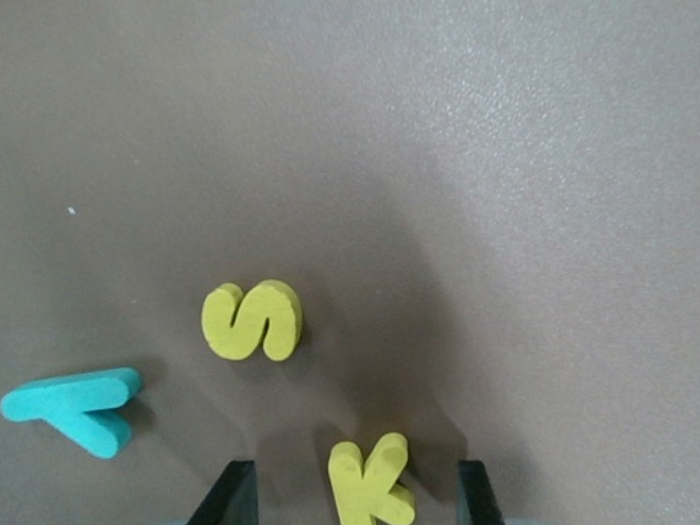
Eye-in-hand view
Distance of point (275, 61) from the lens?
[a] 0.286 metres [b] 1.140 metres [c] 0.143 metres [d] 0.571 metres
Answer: [c] 0.143 metres
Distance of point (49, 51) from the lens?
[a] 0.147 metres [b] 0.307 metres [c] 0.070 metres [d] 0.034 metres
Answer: [a] 0.147 metres
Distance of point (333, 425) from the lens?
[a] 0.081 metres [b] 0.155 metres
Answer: [b] 0.155 metres
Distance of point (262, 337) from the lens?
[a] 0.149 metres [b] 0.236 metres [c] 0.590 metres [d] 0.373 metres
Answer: [a] 0.149 metres
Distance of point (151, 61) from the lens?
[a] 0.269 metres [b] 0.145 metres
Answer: [b] 0.145 metres
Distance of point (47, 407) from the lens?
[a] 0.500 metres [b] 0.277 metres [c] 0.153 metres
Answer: [c] 0.153 metres
